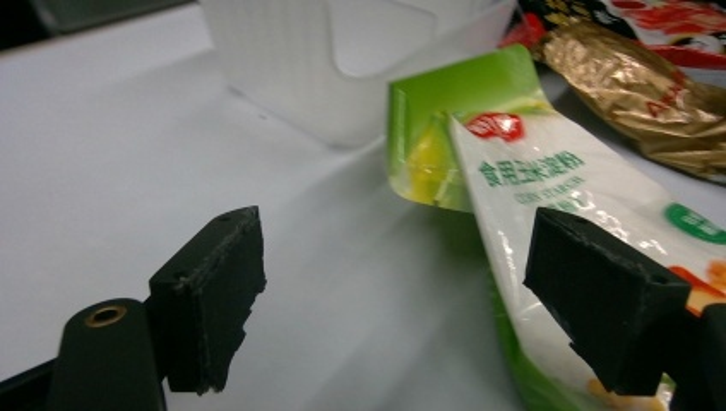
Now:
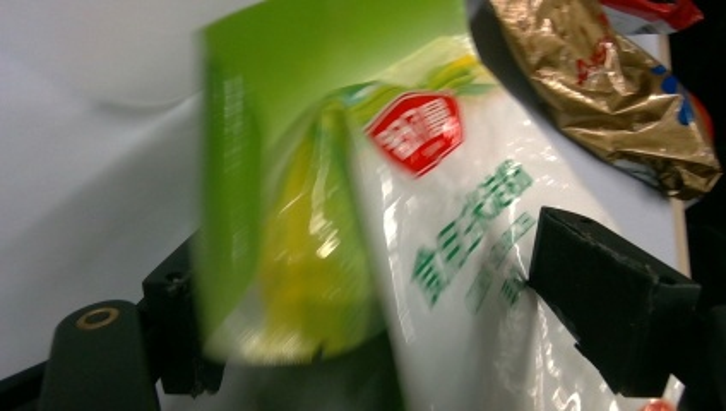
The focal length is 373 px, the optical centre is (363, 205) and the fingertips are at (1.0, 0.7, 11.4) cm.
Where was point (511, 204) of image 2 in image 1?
[565, 172]
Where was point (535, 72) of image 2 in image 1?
[607, 115]
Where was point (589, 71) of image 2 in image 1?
[660, 109]
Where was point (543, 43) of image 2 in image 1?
[610, 94]
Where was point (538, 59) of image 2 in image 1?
[608, 105]
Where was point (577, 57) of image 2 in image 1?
[646, 100]
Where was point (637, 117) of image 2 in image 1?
[721, 138]
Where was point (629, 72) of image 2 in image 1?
[710, 108]
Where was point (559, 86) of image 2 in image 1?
[631, 122]
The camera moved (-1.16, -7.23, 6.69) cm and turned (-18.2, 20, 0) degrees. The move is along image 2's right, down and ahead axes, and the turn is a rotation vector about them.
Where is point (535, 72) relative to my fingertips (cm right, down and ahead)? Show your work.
Match in image 1: (607, 115)
Lens distortion: small
With the camera's turn undone = (607, 115) rotated by (18.2, -20, 0) degrees = (468, 0)
Disparity in y = 0 - 72 = -72 px
Pixels from centre = 0 - 205 = -205 px
Depth = (focal length · move down - pixels from centre · move ahead) / disparity = (373 · (-7.23) - (-205) · 6.69) / (-72) = (-2696.79 - (-1371.45)) / (-72) = -1325.34 / (-72) = 18.4 cm
Right of the camera = (x - centre x) · depth / focal length = (535 - 363) · 18.4 / 373 = 8.5 cm
Down from the camera = (y - centre y) · depth / focal length = (72 - 205) · 18.4 / 373 = -6.6 cm
From the fingertips = (right, down, depth) - fingertips = (8.5, -6.6, 18.4) - (1.0, 0.7, 11.4) = (7.5, -7.3, 7.0) cm
Would the fingertips close on that exact spot? no
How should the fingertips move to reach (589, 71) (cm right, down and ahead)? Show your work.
Match in image 1: (660, 109)
Lens distortion: small
With the camera's turn undone = (660, 109) rotated by (18.2, -20, 0) degrees = (510, 0)
Disparity in x = 510 - 589 = -79 px
Pixels from centre = 510 - 363 = 147 px
Depth = (focal length · move right - pixels from centre · move ahead) / disparity = (373 · (-1.16) - 147 · 6.69) / (-79) = (-432.68 - 983.43) / (-79) = -1416.11 / (-79) = 17.9 cm
Right of the camera ≈ 11.0 cm
Down from the camera ≈ -6.6 cm
From the fingertips = (right, down, depth) - fingertips = (11.0, -6.6, 17.9) - (1.0, 0.7, 11.4) = (10.0, -7.3, 6.5) cm
Would the fingertips close on that exact spot? no
